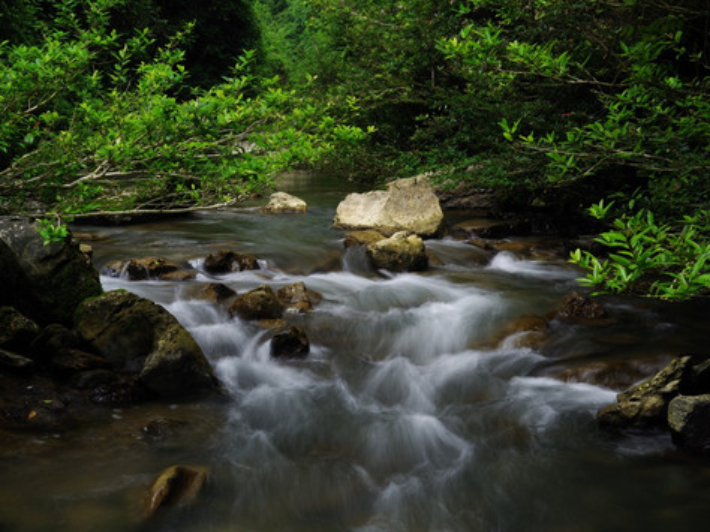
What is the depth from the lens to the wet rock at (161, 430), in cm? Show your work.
Edges: (141, 431), (187, 424)
Physical size across the line of sight ≈ 38.9 cm
Size in pixels = √((187 - 141)² + (431 - 424)²) = 47 px
Focal length ≈ 560 px
Distance = focal length × physical size / size in pixels = 560 × 38.9 / 47 = 463.5 cm
